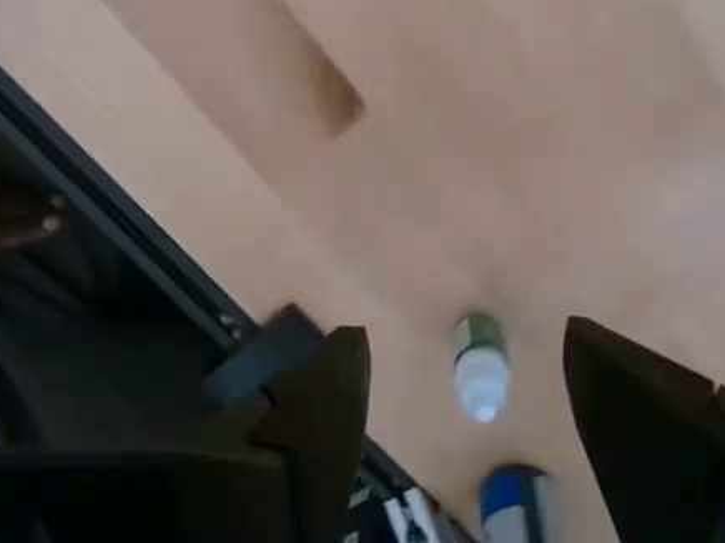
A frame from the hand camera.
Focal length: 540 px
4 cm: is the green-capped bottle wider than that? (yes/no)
No.
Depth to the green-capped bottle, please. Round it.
18 cm.
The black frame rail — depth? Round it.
20 cm.
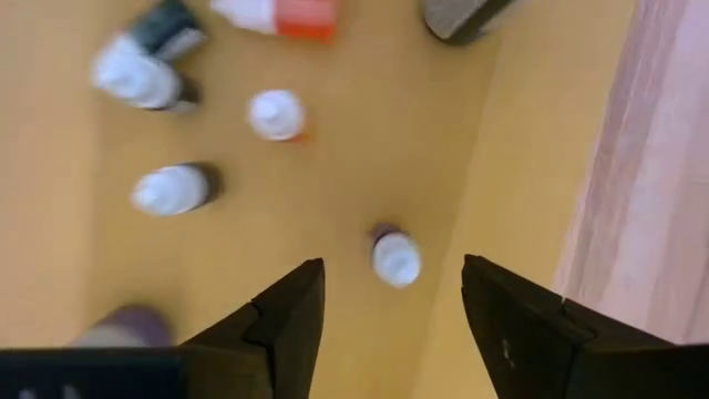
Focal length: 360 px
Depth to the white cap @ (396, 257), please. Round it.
14 cm.
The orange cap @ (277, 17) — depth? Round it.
14 cm.
